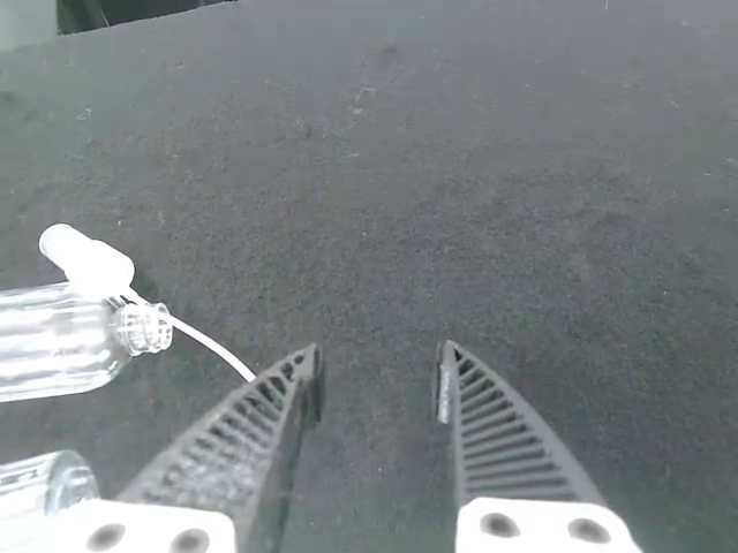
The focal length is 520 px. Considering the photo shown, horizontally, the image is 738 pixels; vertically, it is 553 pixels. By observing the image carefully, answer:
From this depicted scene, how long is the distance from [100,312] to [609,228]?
213mm

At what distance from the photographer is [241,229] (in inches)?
9.84

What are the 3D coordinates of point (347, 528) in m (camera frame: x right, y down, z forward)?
(-0.004, 0.084, 0.171)

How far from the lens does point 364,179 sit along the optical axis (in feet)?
0.864

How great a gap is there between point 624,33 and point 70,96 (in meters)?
0.342

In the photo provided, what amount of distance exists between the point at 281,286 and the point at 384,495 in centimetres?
9.7

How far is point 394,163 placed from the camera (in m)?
0.268

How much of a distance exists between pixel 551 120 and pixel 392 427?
18.7 cm

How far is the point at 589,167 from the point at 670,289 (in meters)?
0.074

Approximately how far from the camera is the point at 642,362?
19.6 centimetres

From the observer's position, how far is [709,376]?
0.191 meters

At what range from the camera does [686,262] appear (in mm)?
220

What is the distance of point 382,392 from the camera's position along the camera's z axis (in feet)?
0.645

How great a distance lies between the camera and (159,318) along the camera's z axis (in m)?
0.202

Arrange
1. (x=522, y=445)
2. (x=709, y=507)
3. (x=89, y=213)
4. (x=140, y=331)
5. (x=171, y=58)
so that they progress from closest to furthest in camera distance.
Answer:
1. (x=522, y=445)
2. (x=709, y=507)
3. (x=140, y=331)
4. (x=89, y=213)
5. (x=171, y=58)

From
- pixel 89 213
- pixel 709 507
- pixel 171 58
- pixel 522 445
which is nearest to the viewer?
pixel 522 445

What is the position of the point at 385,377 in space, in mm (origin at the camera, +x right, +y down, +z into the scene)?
(9, 41, 200)

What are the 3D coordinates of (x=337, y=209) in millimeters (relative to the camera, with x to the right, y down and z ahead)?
(-12, -30, 253)

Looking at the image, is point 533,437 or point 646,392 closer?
point 533,437

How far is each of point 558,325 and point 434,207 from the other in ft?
0.259

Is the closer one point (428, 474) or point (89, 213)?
point (428, 474)

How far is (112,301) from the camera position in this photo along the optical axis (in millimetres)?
201

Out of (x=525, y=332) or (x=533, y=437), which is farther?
(x=525, y=332)
